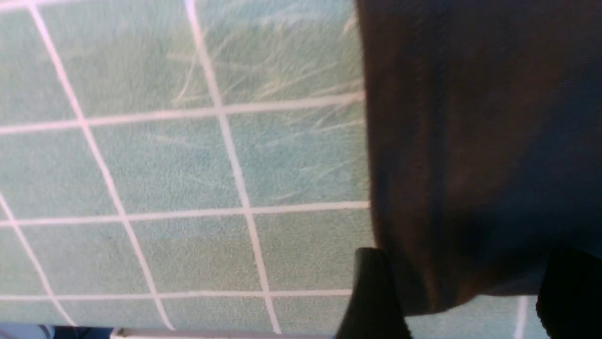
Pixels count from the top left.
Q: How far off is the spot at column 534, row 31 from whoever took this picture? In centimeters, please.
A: Around 11.0 cm.
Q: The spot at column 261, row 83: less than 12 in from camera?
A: Yep.
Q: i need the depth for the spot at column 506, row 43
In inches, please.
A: Around 4.4 in.
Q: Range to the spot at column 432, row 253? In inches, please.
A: Around 5.8 in.
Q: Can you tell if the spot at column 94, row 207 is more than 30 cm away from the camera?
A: Nope.
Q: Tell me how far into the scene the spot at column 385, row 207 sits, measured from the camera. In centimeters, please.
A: Around 14.4 cm.
